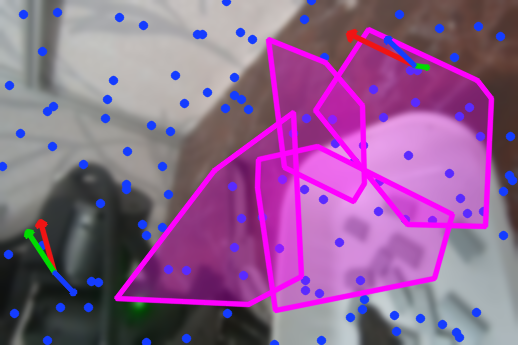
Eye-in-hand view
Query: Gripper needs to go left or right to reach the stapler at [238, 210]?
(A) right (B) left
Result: B
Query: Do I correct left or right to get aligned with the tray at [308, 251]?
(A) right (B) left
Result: A
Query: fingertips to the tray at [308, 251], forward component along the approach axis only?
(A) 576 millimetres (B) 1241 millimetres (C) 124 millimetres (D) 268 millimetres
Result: C
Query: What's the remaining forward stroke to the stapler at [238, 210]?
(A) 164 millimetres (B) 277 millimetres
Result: B
